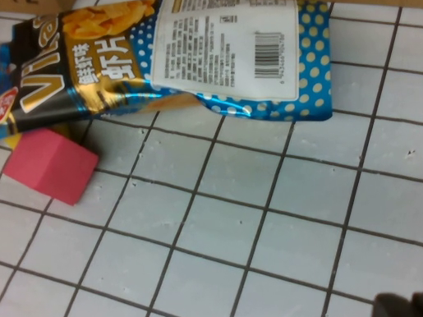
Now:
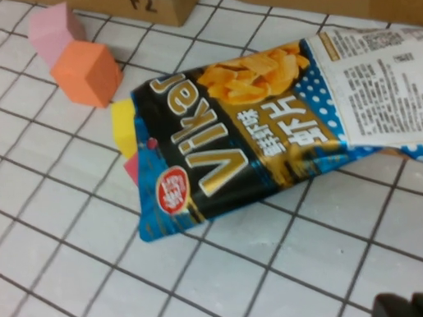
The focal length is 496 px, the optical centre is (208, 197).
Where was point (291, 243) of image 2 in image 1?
[194, 221]
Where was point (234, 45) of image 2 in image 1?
hidden
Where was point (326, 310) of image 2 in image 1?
[231, 279]
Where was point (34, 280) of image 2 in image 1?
out of view
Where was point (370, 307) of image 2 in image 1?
[271, 271]
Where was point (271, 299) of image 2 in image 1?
[179, 277]
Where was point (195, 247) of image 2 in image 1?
[100, 237]
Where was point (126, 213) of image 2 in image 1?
[26, 213]
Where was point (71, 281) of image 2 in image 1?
out of view
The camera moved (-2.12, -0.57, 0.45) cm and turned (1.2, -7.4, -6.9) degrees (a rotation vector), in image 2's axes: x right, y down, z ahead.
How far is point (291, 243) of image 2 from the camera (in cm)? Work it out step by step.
Match in image 1: (194, 221)
Lens distortion: small
Without the rotation = (194, 221) rotated by (-1.2, 7.4, 6.9) degrees = (255, 234)
Parallax in x = 255 − 291 = -36 px
Pixels from centre = 255 − 208 = 47 px
Depth = (focal length × move right − pixels from centre × move ahead) ÷ parallax = (496 × (-2.12) − 47 × 0.45) ÷ (-36) = (-1051.52 − 21.15) ÷ (-36) = -1072.67 ÷ (-36) = 29.8 cm
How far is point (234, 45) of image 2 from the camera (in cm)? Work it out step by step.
Match in image 1: hidden, so can't triangulate
Depth by eye ≈ 39.1 cm
